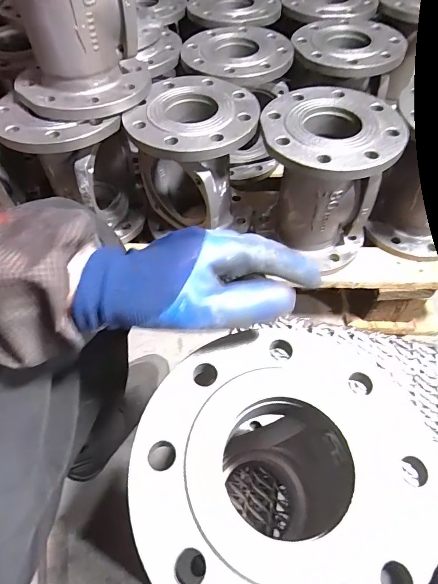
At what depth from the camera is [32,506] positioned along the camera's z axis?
1.065 ft

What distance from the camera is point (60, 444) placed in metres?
0.329

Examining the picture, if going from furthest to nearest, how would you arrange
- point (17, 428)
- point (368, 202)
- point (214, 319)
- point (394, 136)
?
point (368, 202)
point (394, 136)
point (17, 428)
point (214, 319)

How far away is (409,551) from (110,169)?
26.38 inches

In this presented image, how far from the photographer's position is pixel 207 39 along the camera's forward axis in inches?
25.81

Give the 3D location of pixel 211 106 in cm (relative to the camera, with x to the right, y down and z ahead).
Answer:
(-1.1, -26.3, 52.4)

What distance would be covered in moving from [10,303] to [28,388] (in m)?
0.108

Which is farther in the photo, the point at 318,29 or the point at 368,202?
the point at 318,29

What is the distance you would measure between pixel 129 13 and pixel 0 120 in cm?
23.6

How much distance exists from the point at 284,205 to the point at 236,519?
48.4 centimetres

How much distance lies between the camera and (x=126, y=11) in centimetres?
47.8

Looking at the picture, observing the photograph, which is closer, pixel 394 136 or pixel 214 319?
pixel 214 319

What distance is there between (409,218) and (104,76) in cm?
52.9

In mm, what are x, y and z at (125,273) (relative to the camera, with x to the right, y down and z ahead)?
(-62, -12, 246)

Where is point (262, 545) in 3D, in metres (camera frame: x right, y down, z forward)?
(0.025, 0.143, 0.208)

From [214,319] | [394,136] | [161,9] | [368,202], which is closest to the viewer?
[214,319]

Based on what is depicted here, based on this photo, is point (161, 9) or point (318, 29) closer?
point (318, 29)

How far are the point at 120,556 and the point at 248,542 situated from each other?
47.4 centimetres

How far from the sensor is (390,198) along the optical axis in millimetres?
635

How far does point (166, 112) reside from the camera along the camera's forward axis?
21.40 inches

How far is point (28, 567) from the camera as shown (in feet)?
1.086

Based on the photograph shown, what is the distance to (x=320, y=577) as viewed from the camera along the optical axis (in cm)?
19.9

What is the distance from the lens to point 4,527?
0.301m
